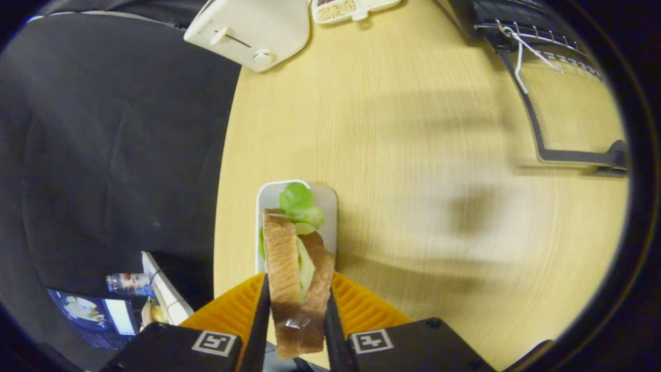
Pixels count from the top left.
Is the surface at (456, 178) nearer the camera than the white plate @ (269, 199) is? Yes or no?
yes
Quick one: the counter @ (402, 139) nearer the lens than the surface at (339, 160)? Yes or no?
yes
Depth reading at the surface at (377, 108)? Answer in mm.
It's 222 millimeters away.
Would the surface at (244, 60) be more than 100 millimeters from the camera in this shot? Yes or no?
yes
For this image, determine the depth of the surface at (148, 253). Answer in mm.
Close to 648 millimeters.
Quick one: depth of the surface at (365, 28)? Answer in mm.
239 millimeters from the camera.
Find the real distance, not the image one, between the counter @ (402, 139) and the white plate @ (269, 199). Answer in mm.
Close to 148 millimeters.
